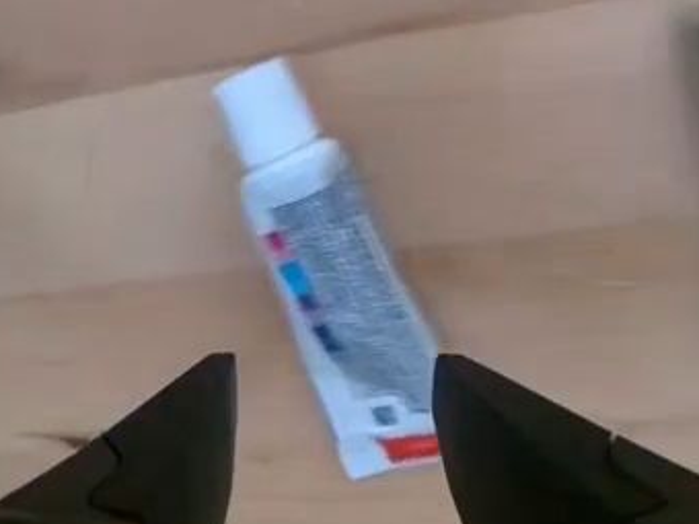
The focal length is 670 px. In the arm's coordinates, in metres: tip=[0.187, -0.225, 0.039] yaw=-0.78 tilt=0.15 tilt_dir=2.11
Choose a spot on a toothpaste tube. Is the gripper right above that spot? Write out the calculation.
Toothpaste tube: pixel (323, 272)
Going straight down, the gripper lands at: (351, 303)
Gap right in the image ~ -0.006 m
Gap up in the image ~ 0.006 m
Image right, in the arm's axes = (cos(yaw), sin(yaw)) = (cos(-0.78), sin(-0.78)) = (0.711, -0.703)
Image up, in the arm's axes = (-sin(yaw), cos(yaw)) = (0.703, 0.711)
Move = gap right * image right + gap up * image up = -0.006 * (0.711, -0.703) + 0.006 * (0.703, 0.711) = (0.000, 0.008) m
New position = tip + move = (0.187, -0.225) + (0.000, 0.008) = (0.187, -0.217) m
Distance to move = sqrt(0.000**2 + 0.008**2) = 0.008 m
Lined up (within 0.02 m)? 0.008 < 0.02, so yes
